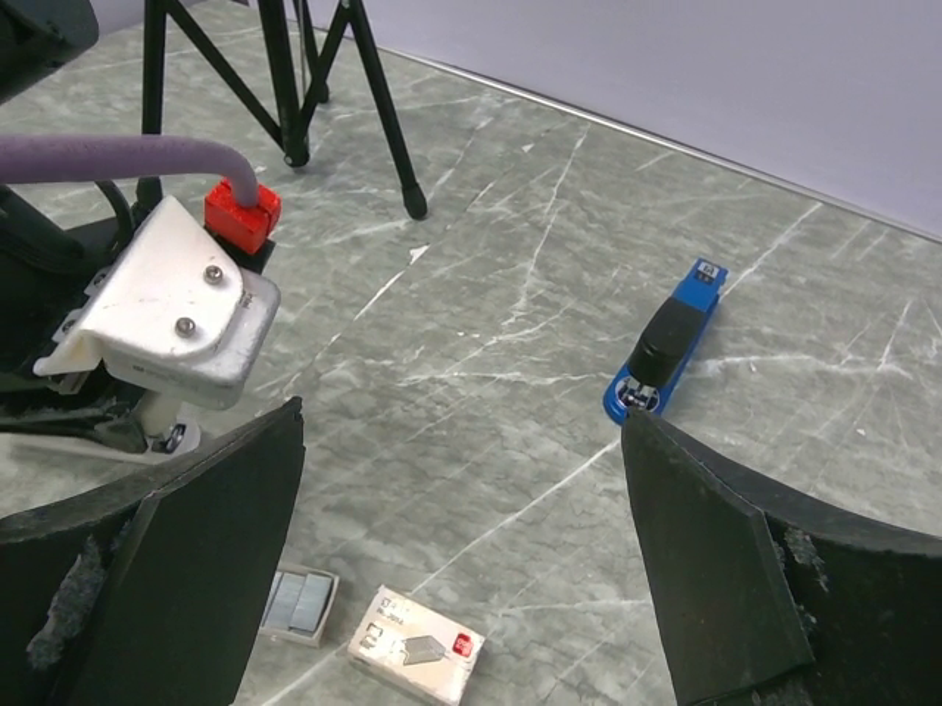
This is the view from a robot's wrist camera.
Query: So is the music stand tripod at 289,131 closer to the fingertips, or the box at 404,643?
a) the box b) the music stand tripod
Result: a) the box
